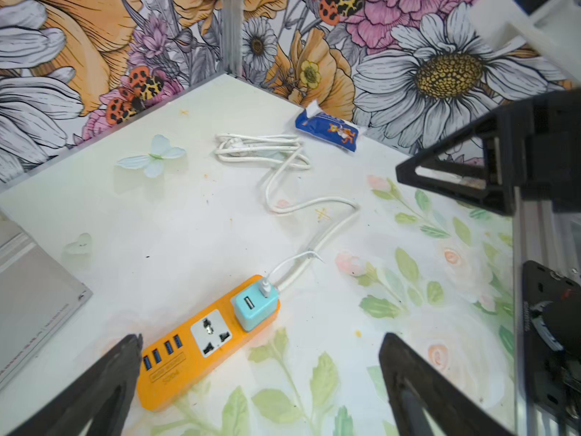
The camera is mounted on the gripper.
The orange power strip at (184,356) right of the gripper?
nope
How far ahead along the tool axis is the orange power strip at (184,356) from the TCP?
94 mm
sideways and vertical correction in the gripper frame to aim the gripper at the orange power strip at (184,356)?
78 mm left / 143 mm down
